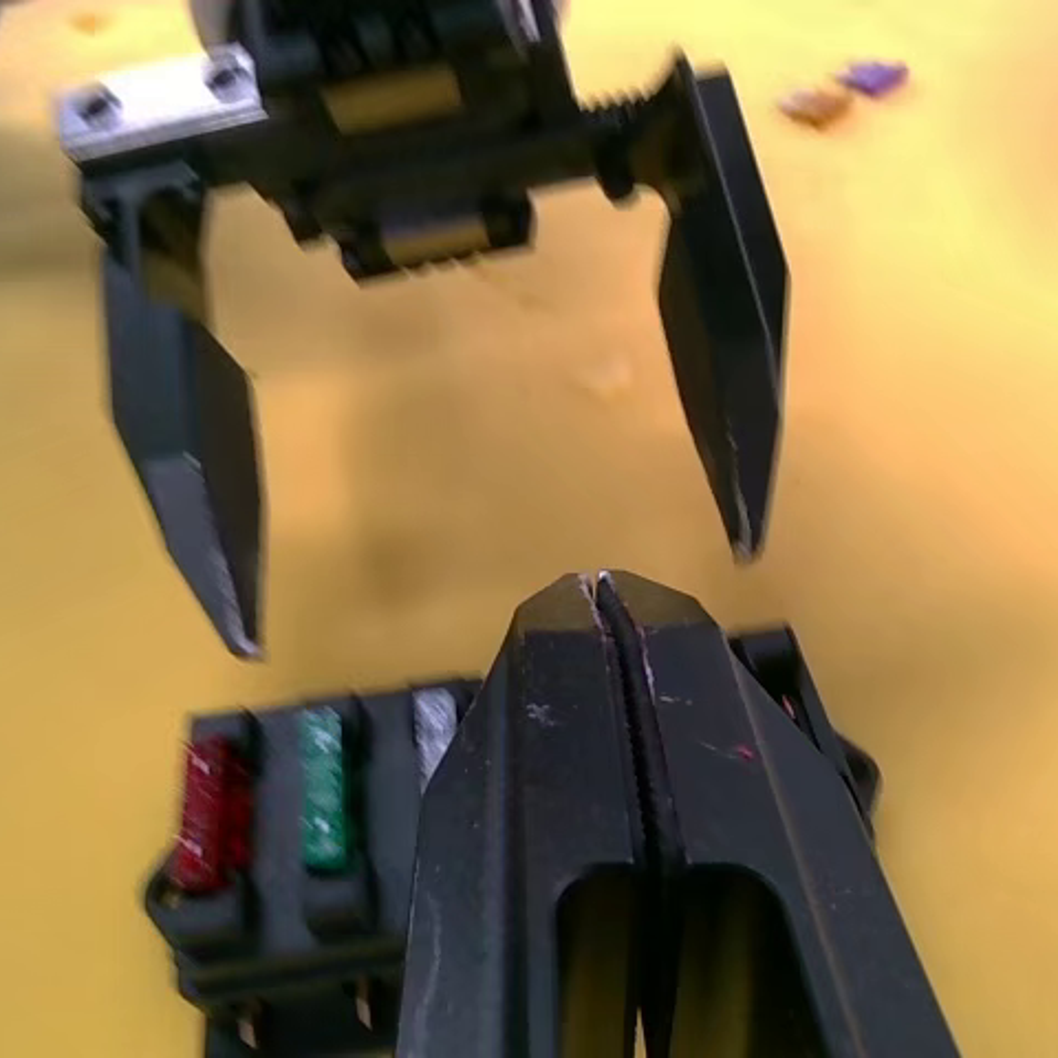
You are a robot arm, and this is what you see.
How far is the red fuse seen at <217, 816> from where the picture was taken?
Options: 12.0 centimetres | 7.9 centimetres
12.0 centimetres
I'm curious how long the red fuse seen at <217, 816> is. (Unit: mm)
20 millimetres.
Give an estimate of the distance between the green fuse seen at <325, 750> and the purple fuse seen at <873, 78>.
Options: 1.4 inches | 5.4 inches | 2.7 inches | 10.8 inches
10.8 inches
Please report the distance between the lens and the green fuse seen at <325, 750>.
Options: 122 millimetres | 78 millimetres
122 millimetres
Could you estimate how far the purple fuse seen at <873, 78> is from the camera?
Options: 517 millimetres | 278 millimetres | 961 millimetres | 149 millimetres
278 millimetres
